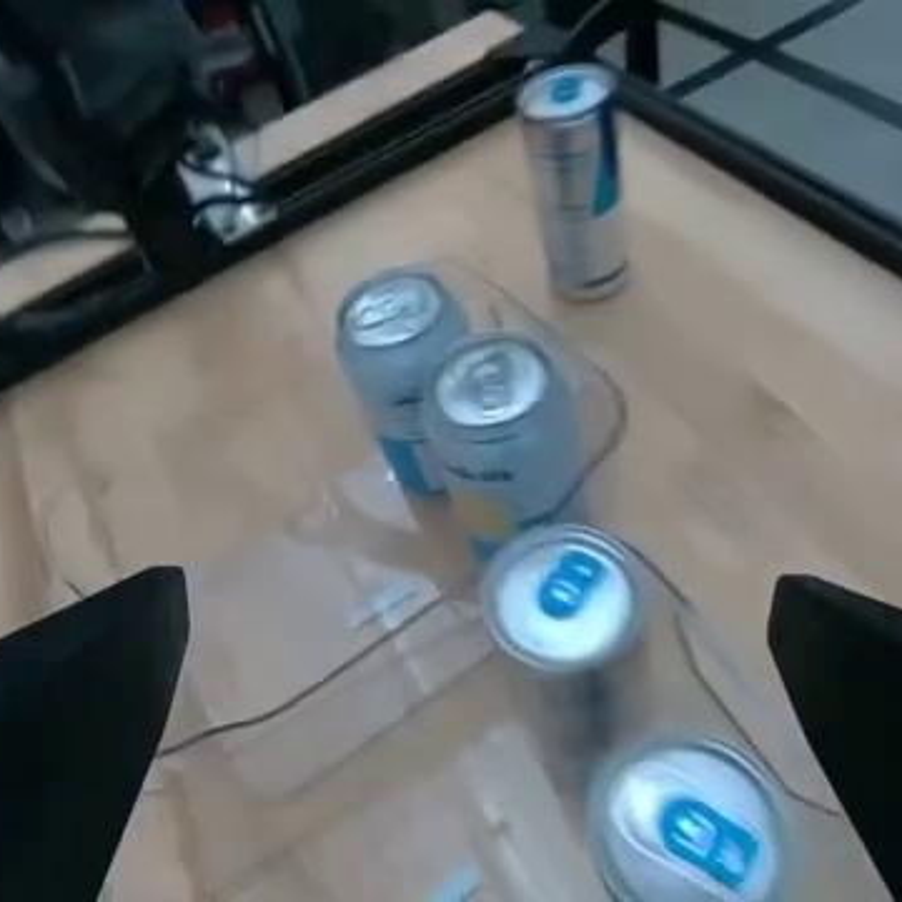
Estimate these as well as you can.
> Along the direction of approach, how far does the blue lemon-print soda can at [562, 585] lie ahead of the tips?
136 mm
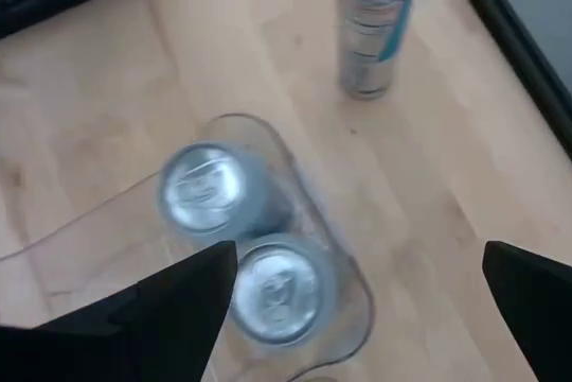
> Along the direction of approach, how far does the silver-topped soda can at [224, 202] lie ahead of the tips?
78 mm
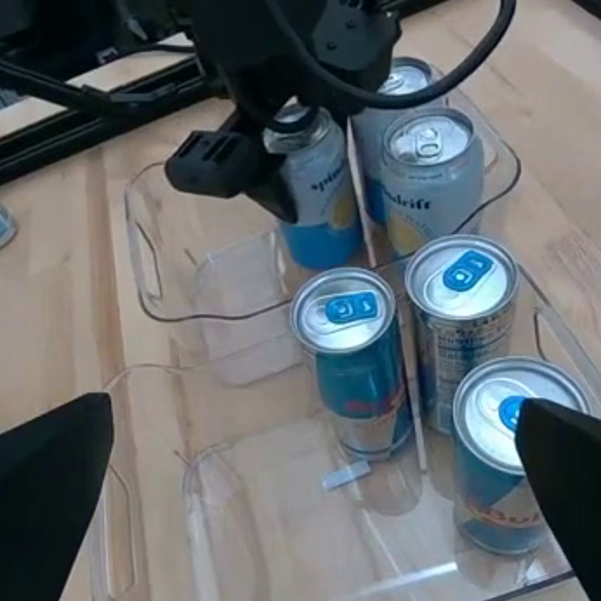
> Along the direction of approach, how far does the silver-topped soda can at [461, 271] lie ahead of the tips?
164 mm
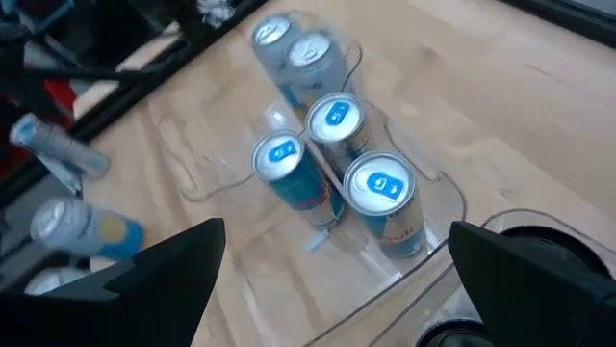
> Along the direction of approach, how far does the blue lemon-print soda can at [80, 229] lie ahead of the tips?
241 mm
